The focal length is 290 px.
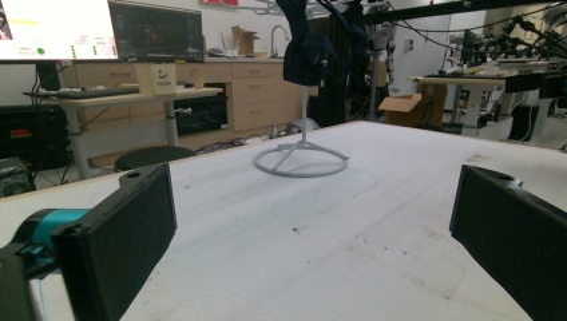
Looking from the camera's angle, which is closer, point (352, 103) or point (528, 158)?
point (528, 158)

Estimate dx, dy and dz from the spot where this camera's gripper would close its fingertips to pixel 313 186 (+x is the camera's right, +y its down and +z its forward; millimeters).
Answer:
(25, 25, 227)

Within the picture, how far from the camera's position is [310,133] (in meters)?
0.601

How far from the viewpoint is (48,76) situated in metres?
1.409

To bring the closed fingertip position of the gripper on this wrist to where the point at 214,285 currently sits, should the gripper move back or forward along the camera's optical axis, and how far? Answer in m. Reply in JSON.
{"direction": "forward", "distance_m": 0.073}

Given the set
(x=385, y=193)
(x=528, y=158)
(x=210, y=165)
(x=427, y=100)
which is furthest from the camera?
(x=427, y=100)

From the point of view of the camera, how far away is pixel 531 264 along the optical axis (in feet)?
0.231

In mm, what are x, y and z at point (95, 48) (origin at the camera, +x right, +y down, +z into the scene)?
(-966, -570, 1484)

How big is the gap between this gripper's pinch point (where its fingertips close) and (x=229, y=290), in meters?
0.112

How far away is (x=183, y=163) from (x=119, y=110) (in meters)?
2.015

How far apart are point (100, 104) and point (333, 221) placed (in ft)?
4.237

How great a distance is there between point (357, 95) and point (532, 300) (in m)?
3.689

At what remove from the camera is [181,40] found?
181.8cm

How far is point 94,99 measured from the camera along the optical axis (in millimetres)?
1228

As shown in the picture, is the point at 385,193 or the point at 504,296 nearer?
the point at 504,296

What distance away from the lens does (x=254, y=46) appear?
10.166ft

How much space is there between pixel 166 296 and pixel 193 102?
2.650 metres

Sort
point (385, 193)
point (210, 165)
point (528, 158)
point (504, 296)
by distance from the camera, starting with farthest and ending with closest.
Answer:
point (528, 158)
point (210, 165)
point (385, 193)
point (504, 296)

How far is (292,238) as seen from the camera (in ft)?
0.779

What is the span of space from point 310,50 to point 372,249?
185mm

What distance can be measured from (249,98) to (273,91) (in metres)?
0.309

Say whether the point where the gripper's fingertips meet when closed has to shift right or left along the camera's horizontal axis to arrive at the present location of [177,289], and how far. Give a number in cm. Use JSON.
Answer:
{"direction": "left", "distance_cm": 7.7}

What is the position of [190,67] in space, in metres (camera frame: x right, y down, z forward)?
(-0.614, -0.612, 1.928)

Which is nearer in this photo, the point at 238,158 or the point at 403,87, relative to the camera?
the point at 238,158

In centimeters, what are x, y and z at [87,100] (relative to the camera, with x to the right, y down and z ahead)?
(-81.4, -24.3, 120.0)

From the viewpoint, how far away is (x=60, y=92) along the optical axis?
128.8 centimetres

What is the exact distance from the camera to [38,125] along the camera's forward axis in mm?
2073
